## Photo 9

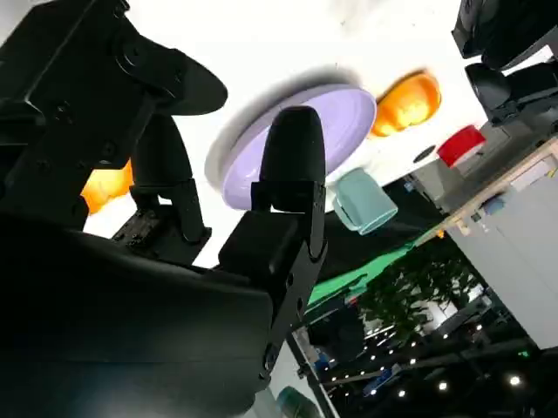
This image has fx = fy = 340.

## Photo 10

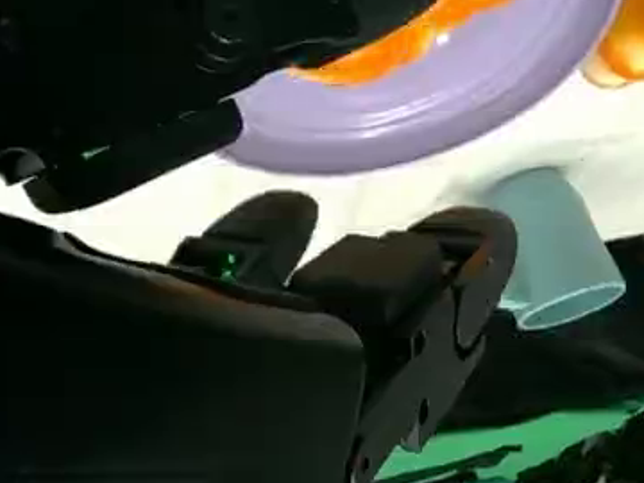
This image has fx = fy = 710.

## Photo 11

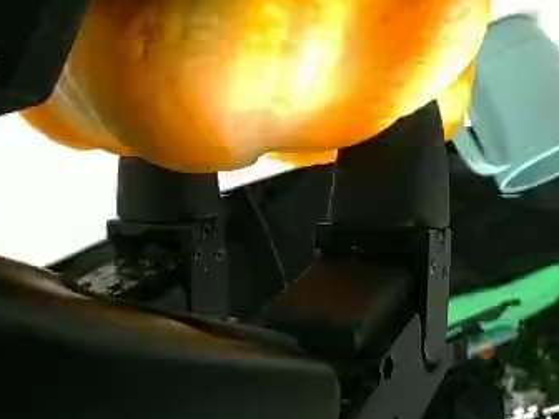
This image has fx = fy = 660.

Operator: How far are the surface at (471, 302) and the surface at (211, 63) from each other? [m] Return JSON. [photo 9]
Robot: {"result_m": 4.51}
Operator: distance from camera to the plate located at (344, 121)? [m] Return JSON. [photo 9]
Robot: {"result_m": 0.39}
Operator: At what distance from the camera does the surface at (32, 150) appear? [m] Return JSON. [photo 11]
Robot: {"result_m": 0.36}
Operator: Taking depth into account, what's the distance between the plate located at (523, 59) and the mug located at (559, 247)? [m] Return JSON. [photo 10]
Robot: {"result_m": 0.17}
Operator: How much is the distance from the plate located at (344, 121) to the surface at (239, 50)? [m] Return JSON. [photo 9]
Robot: {"result_m": 0.19}
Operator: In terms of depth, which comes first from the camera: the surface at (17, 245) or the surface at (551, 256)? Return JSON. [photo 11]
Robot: {"result": "surface at (17, 245)"}
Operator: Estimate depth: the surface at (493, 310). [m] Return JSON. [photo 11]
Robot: {"result_m": 1.03}
